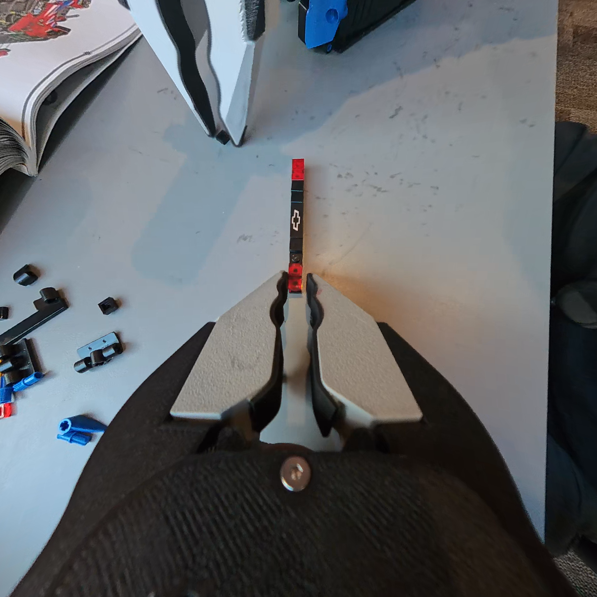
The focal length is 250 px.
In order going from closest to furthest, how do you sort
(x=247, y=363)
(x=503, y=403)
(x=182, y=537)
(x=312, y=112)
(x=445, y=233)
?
1. (x=182, y=537)
2. (x=247, y=363)
3. (x=503, y=403)
4. (x=445, y=233)
5. (x=312, y=112)

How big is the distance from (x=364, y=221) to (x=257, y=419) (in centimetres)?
13.5

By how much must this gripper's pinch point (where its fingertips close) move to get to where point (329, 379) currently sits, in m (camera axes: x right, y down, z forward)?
(0.009, 0.039, -0.079)

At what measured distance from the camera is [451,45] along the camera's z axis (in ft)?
0.622

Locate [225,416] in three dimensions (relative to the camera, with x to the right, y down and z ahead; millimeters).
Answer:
(-19, 30, 64)

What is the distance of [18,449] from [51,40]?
0.937 ft

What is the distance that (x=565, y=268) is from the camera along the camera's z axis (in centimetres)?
18.9

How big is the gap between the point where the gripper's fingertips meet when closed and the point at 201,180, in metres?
0.098

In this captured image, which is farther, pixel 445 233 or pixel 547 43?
pixel 547 43

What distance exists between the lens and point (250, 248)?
16.2cm

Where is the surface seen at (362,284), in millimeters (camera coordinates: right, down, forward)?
(39, -8, 153)

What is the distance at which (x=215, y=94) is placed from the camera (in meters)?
0.190

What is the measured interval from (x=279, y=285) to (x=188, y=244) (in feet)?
0.277

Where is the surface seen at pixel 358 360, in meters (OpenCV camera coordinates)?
(0.019, 0.020, 0.079)

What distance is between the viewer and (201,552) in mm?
40

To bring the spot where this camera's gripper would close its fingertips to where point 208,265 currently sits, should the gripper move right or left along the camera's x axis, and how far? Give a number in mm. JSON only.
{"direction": "left", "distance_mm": 57}

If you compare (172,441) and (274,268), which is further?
(274,268)

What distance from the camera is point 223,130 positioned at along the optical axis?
179mm

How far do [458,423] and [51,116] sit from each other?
0.297 m

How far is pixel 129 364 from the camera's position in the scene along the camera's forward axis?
0.149 m

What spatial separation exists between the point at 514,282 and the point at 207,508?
0.601ft

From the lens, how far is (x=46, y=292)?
15.4 cm

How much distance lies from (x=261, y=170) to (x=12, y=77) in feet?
0.590

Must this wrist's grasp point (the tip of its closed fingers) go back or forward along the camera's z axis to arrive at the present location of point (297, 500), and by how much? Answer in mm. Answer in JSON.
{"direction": "back", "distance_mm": 106}

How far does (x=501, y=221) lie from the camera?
15.7 cm

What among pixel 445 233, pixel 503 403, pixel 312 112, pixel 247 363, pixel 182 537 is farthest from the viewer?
pixel 312 112

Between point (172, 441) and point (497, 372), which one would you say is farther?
point (497, 372)
